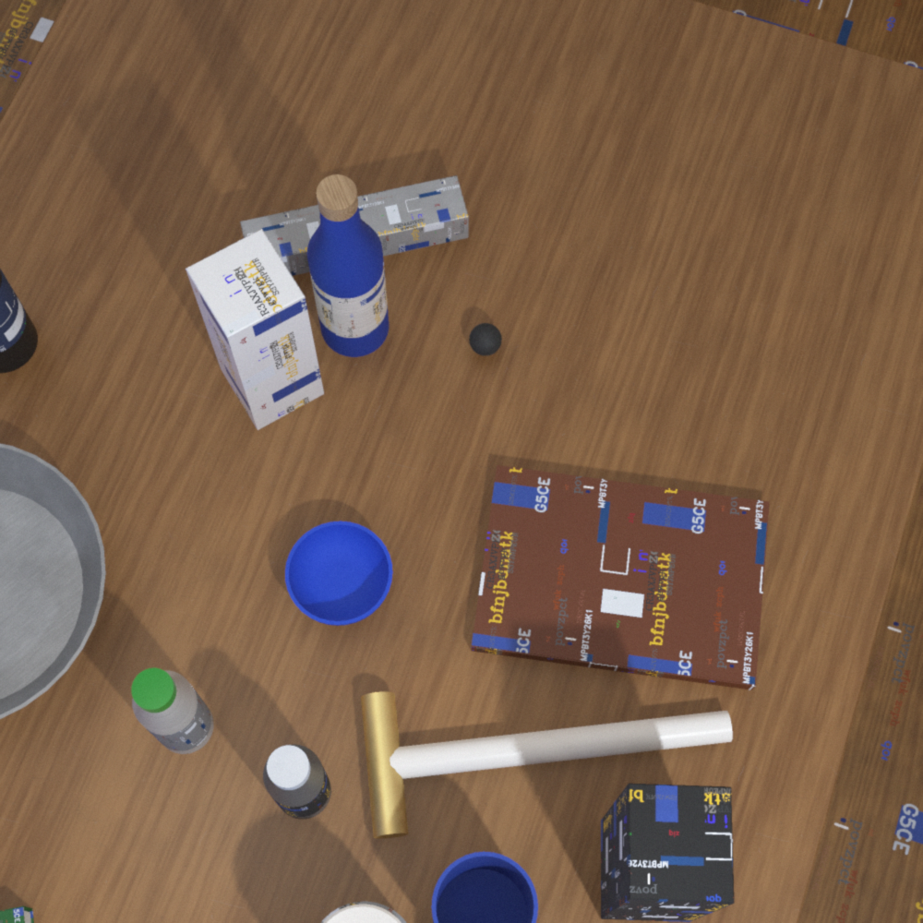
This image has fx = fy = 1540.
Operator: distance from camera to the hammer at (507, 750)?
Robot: Around 1.20 m.
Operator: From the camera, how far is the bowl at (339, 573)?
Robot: 1.27 m.
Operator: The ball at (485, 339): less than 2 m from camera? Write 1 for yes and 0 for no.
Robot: 1
